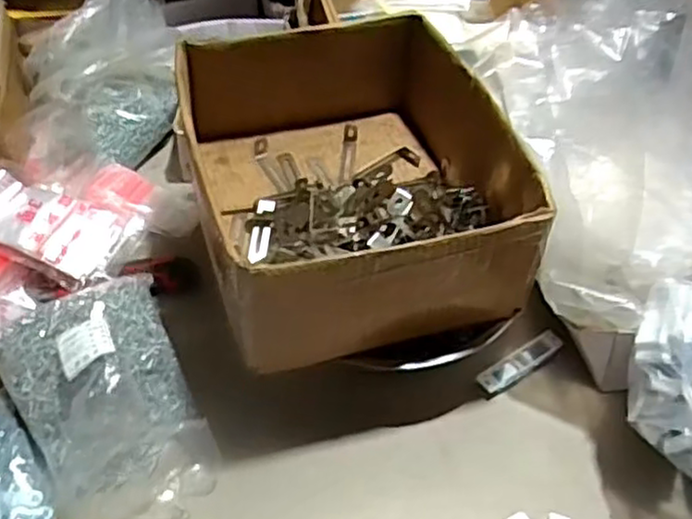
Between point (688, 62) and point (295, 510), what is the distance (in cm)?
47.5

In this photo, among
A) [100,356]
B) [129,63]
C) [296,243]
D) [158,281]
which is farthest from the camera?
[129,63]

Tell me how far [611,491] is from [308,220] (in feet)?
1.105

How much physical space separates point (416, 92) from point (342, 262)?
328mm

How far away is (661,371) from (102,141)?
2.023ft

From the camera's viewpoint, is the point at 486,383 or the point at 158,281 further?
the point at 158,281

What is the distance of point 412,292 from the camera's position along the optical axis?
0.541 m

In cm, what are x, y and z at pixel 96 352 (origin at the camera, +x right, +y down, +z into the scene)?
(-19.5, 7.2, 55.7)

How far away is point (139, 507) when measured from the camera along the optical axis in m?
0.563

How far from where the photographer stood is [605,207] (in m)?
0.569

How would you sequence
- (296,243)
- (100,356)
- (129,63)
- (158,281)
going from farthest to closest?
(129,63) > (158,281) > (296,243) > (100,356)

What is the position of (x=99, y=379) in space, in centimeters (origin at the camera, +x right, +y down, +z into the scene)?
(-18.6, 9.1, 53.9)

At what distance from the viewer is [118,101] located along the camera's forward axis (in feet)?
2.671

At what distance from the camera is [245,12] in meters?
0.977

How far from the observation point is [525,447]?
0.611 meters

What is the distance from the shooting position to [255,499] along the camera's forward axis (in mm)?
571

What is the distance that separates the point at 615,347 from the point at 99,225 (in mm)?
499

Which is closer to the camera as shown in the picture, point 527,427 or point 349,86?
point 527,427

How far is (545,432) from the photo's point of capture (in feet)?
2.033

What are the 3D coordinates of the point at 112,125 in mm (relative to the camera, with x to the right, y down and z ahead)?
(-265, -152, 811)

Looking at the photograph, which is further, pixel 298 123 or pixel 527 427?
pixel 298 123

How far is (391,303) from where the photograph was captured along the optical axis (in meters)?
0.543

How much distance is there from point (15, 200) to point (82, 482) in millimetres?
302
